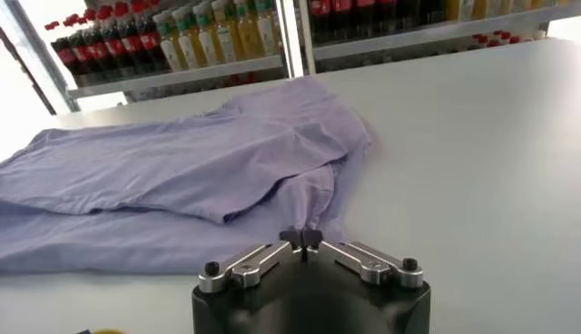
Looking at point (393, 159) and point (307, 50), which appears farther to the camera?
point (307, 50)

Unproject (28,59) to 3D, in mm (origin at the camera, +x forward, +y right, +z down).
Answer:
(1791, -1587, -665)

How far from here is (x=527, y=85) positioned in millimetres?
381

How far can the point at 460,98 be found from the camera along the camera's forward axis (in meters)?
0.39

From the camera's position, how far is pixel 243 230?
0.27 metres

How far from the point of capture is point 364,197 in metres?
0.27

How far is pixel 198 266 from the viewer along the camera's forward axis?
25.2 cm

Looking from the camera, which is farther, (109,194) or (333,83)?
(333,83)

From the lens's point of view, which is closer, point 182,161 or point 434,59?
point 182,161

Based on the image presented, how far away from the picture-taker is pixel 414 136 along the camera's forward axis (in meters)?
0.34

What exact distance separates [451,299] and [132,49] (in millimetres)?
1237

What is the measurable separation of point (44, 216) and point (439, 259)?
0.40m

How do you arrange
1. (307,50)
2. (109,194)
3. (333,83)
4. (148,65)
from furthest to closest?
(148,65)
(307,50)
(333,83)
(109,194)

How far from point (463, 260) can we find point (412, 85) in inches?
12.21

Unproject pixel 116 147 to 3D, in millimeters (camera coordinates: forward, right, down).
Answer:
(459, -271, -35)

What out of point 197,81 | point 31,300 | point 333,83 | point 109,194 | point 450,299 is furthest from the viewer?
point 197,81

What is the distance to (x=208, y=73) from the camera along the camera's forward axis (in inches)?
42.57

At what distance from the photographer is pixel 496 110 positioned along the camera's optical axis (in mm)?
348

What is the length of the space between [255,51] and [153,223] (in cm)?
89.1

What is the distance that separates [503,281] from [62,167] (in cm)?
53.3

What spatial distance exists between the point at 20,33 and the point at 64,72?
10.49 inches

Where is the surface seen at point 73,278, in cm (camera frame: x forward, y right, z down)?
(25.4, -18.8, 9.1)

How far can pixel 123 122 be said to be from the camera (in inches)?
21.65
